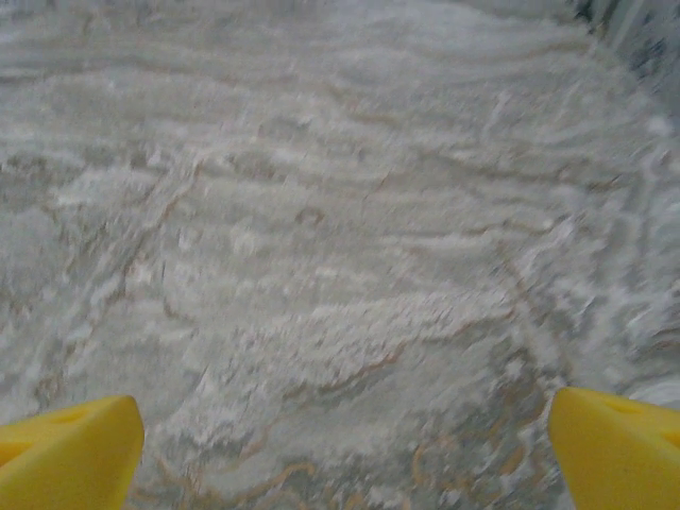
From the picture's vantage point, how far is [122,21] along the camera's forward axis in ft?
1.140

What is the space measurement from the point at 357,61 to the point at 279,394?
0.821ft

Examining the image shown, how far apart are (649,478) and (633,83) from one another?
320mm

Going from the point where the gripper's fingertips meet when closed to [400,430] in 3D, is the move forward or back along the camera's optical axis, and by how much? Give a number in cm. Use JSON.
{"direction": "forward", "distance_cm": 6.3}

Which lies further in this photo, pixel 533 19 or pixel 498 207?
pixel 533 19

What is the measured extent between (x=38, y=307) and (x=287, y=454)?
13.3 cm

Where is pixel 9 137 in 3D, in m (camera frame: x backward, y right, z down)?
(-0.258, -0.209, -0.074)

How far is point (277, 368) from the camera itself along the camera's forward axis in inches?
6.73

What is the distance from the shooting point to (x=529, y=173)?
23.8 centimetres

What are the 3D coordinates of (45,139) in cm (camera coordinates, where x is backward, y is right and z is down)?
(-25.7, -18.6, -7.3)

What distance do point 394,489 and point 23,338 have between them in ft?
0.547

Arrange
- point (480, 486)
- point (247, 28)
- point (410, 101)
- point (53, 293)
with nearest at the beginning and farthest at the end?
point (480, 486) < point (53, 293) < point (410, 101) < point (247, 28)

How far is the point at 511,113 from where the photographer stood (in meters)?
0.272

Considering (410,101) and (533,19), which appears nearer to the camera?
(410,101)

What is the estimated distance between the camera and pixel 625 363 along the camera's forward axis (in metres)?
0.171

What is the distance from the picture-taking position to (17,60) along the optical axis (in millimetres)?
311

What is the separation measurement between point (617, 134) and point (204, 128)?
0.262 m

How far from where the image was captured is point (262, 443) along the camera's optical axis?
0.505ft

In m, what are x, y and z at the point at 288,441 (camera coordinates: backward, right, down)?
(-0.154, -0.020, 0.069)

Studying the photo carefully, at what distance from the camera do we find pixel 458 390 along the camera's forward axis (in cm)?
16.5

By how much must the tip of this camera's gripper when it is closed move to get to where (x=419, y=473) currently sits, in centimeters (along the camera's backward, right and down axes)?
(-5.5, 2.7, 4.3)

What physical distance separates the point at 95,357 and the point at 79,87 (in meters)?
0.215

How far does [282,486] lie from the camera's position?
14.6 centimetres

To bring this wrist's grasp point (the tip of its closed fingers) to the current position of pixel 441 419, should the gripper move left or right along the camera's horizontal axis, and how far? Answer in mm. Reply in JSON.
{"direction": "right", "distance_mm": 37}

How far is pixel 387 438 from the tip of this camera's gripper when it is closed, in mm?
72

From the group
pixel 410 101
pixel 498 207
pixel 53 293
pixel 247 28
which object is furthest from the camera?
pixel 247 28

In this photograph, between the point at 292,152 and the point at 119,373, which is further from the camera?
the point at 292,152
